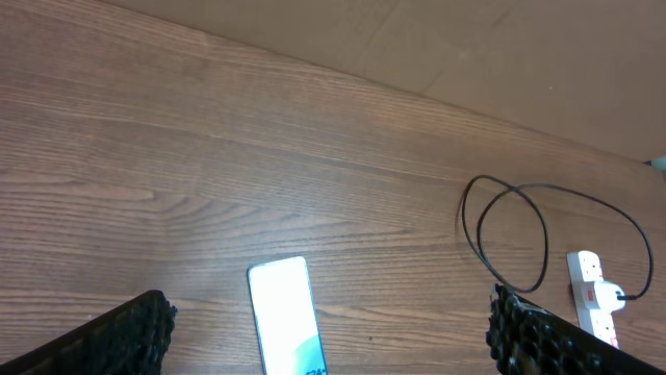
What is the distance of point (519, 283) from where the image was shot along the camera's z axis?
23.12 inches

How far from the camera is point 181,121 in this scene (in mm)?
452

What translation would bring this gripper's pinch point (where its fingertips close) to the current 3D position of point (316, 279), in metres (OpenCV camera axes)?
(-0.022, 0.090, 0.363)

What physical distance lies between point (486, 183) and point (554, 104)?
0.668ft

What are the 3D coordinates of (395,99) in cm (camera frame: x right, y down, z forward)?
(11.0, -15.7, 60.2)

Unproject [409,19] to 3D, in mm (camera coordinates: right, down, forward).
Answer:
(105, -234, 468)

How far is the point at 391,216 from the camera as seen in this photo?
1.739ft

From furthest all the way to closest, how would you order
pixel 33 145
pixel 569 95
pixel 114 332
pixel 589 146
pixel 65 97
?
pixel 589 146 → pixel 569 95 → pixel 65 97 → pixel 33 145 → pixel 114 332

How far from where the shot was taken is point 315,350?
1.390 ft

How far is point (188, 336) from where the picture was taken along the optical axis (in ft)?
1.263

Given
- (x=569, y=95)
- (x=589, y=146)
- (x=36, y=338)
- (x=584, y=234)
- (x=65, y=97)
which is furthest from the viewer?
(x=589, y=146)

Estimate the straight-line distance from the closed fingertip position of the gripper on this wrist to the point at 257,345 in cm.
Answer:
36.3

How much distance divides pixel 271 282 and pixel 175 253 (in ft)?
0.395

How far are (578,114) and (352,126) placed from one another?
47.0cm

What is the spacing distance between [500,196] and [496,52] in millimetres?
257

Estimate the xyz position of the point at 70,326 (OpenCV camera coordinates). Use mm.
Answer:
(-275, 145, 350)

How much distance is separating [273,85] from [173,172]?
0.646 feet

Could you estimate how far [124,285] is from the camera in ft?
1.235

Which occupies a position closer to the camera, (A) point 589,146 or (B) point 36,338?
(B) point 36,338

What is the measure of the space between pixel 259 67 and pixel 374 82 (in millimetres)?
199

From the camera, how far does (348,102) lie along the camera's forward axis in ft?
1.839

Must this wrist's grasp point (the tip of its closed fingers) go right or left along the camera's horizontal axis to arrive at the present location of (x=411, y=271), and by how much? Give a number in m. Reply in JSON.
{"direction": "right", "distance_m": 0.119}

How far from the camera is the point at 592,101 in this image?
0.624 m

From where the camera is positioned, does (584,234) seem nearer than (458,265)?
No

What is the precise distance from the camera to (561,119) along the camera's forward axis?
2.235 ft

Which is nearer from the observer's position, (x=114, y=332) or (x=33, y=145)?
(x=114, y=332)

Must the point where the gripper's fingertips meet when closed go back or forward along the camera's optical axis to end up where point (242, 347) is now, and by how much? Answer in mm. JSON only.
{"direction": "forward", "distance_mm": 308}
